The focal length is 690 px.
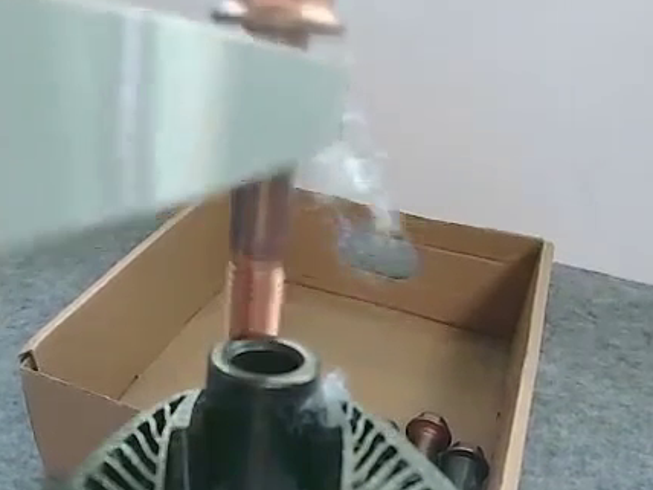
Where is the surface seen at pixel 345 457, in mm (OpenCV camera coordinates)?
(3, 32, 103)

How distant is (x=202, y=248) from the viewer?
1.279 feet

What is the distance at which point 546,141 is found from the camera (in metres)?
0.447

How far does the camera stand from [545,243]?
1.182ft

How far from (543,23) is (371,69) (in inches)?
4.40

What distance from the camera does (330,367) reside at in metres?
0.368

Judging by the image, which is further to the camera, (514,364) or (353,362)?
(353,362)

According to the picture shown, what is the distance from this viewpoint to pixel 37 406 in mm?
270

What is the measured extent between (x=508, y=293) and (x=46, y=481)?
24.9cm

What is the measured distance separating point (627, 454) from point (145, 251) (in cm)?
24.8

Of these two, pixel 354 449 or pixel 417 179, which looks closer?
pixel 354 449

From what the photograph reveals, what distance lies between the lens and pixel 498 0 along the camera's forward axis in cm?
42.2

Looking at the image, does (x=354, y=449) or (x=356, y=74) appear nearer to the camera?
(x=354, y=449)

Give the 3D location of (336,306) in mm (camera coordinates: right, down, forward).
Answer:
(6, 37, 416)

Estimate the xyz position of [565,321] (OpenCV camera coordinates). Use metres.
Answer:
(0.144, 0.046, 0.419)

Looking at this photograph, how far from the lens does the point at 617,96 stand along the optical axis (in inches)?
16.58

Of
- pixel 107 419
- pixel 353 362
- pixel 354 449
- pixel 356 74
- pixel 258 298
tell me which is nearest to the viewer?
pixel 354 449

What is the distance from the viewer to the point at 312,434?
11.2cm

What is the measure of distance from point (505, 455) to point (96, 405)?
14.8cm

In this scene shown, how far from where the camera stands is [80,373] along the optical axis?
299 mm

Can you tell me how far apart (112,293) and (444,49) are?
0.862ft

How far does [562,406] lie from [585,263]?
151 mm

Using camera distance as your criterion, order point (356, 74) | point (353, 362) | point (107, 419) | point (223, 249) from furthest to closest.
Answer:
point (356, 74), point (223, 249), point (353, 362), point (107, 419)
